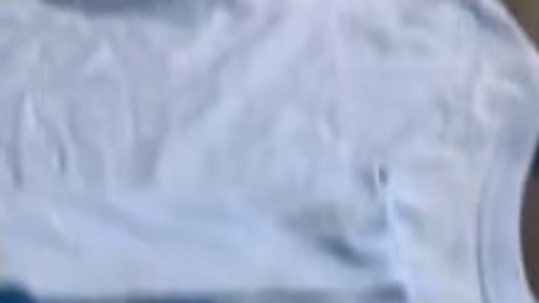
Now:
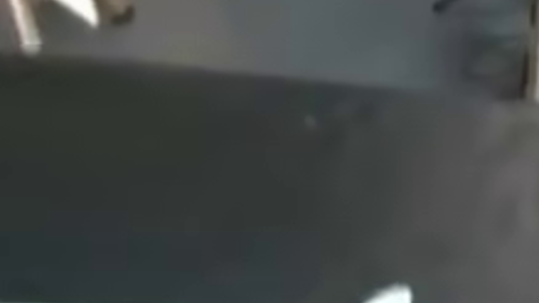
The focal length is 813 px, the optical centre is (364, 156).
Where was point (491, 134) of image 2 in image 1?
out of view
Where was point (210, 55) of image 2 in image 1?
hidden
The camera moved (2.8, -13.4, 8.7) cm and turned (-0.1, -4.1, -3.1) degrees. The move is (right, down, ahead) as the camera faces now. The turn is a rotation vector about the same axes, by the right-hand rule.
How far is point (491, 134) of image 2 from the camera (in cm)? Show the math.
In image 1: out of view, so can't triangulate
Estimated depth ≈ 46.8 cm
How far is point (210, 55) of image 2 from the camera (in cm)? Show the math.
In image 1: hidden, so can't triangulate
Estimated depth ≈ 226.1 cm
